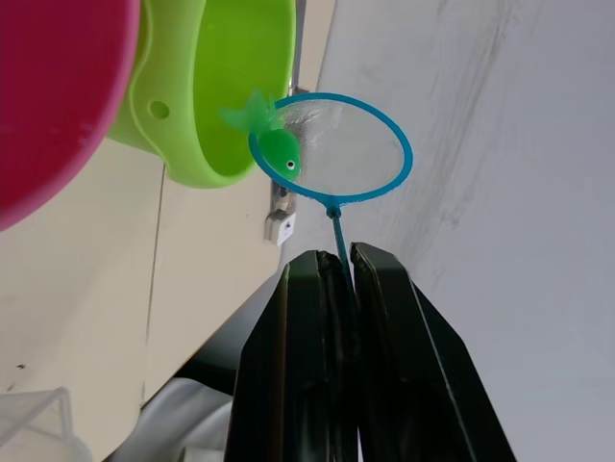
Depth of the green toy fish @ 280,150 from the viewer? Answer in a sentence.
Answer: In camera coordinates, the green toy fish @ 280,150 has a depth of 6.9 in.
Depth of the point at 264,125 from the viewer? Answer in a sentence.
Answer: In camera coordinates, the point at 264,125 has a depth of 7.1 in.
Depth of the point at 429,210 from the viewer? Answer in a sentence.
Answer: In camera coordinates, the point at 429,210 has a depth of 25.9 in.
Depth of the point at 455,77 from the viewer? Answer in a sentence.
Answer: In camera coordinates, the point at 455,77 has a depth of 23.1 in.
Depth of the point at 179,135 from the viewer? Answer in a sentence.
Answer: In camera coordinates, the point at 179,135 has a depth of 6.1 in.
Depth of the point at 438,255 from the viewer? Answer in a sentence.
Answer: In camera coordinates, the point at 438,255 has a depth of 26.4 in.
